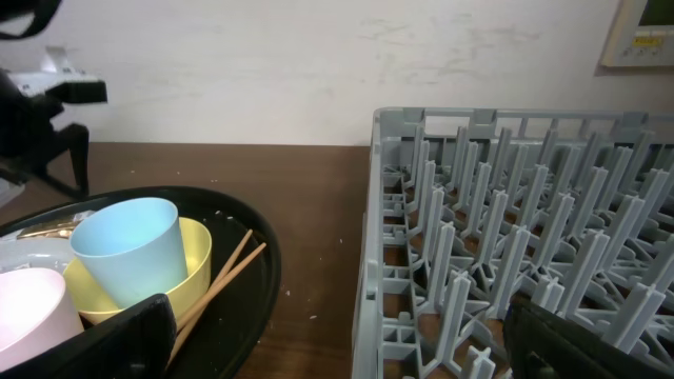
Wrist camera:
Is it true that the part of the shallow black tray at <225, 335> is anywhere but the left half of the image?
no
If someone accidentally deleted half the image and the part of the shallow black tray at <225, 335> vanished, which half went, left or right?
left
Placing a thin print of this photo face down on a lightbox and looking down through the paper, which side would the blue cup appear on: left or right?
right
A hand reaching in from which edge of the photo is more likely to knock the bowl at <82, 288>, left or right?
left
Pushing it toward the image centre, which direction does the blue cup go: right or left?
right
